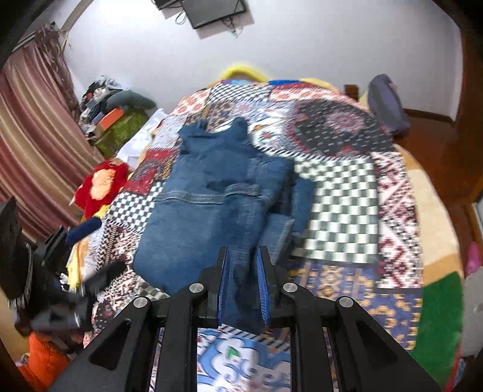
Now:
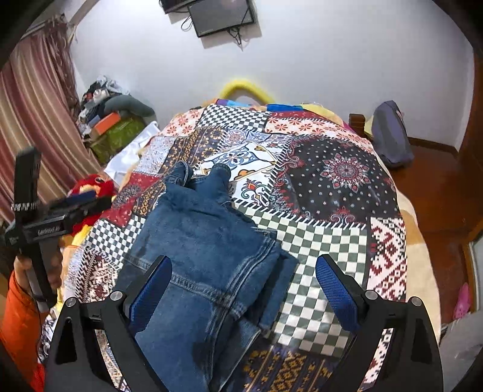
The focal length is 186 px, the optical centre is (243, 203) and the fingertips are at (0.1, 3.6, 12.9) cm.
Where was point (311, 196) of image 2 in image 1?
[319, 140]
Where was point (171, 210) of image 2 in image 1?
[195, 158]
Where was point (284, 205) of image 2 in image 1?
[297, 147]
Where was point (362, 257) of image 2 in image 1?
[371, 178]
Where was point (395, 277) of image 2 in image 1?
[403, 192]
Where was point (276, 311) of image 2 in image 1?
[305, 227]
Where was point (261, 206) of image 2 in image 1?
[278, 149]
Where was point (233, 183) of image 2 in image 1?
[251, 135]
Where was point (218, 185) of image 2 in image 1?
[240, 132]
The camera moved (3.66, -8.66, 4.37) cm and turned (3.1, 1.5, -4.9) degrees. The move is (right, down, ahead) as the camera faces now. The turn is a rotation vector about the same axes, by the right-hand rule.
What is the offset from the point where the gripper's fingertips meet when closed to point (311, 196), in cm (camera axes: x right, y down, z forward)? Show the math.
Same point in image 1: (319, 140)
Lens distortion: too large to triangulate
Depth by eye ≈ 31.7 cm
Right of the camera ≈ 12.1 cm
Down from the camera ≈ -1.3 cm
From the fingertips = (right, down, depth) − fingertips = (12.1, -1.3, 31.7) − (0.1, 3.6, 12.9) = (12.0, -4.9, 18.8) cm
Between the fingers? no
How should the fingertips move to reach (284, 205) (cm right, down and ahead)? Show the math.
Same point in image 1: (297, 147)
Lens distortion: too large to triangulate
Depth by eye ≈ 31.6 cm
Right of the camera = (x − centre x) × depth ÷ focal length = (284 − 243) × 31.6 ÷ 186 = 7.0 cm
Down from the camera = (y − centre y) × depth ÷ focal length = (205 − 203) × 31.6 ÷ 186 = 0.3 cm
From the fingertips = (right, down, depth) − fingertips = (7.0, 0.3, 31.6) − (0.1, 3.6, 12.9) = (6.9, -3.3, 18.7) cm
Between the fingers? no
